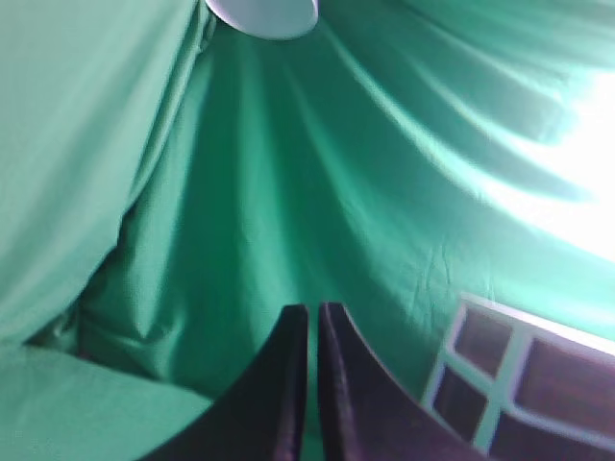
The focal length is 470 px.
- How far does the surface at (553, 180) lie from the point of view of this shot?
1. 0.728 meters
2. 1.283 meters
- 1.
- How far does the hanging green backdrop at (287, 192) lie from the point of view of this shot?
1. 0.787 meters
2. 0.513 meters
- 1.
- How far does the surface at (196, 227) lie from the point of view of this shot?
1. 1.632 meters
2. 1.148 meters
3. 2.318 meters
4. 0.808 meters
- 4.
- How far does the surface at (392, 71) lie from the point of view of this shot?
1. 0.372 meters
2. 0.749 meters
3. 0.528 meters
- 2.
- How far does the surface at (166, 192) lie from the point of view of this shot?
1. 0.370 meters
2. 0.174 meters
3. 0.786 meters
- 3.
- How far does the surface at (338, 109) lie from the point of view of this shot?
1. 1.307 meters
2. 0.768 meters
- 2.
